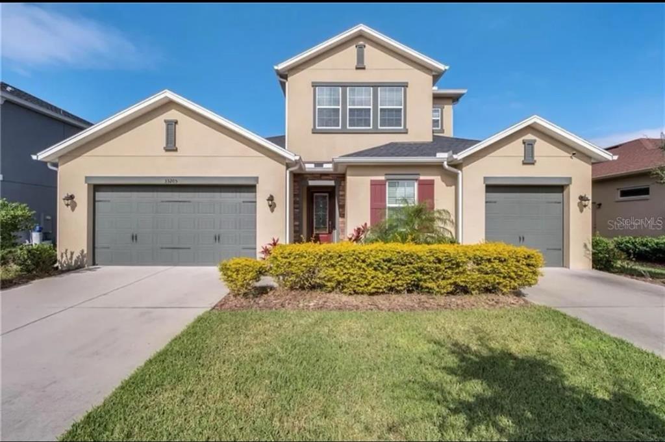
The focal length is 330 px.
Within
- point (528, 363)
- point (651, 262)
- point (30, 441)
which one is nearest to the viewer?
point (30, 441)

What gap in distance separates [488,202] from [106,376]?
10.6 meters

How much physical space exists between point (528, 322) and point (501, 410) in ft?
9.41

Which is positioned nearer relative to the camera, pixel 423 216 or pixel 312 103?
pixel 423 216

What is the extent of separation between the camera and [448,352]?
4105 millimetres

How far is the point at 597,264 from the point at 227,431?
1202 centimetres

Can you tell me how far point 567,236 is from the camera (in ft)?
34.3

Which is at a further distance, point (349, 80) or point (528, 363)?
point (349, 80)

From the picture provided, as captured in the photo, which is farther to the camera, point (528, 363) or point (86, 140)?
point (86, 140)

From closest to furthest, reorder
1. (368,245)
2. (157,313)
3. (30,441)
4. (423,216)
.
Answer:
(30,441) → (157,313) → (368,245) → (423,216)

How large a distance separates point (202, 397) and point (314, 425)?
113 centimetres

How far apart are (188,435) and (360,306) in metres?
3.89

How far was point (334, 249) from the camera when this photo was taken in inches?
266

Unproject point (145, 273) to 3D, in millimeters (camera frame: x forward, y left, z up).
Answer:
(9188, 5210, -1477)

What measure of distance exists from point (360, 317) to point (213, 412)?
301cm

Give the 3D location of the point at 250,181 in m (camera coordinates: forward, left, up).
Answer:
(10.29, 2.55, 1.25)

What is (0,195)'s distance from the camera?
12.7m

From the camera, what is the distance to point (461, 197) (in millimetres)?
10531

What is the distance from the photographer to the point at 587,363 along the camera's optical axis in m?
3.88

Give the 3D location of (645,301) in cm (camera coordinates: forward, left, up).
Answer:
(671, -639, -163)

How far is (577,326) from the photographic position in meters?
5.08

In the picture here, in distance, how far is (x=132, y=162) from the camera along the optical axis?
10289 mm

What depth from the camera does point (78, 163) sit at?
10.2m
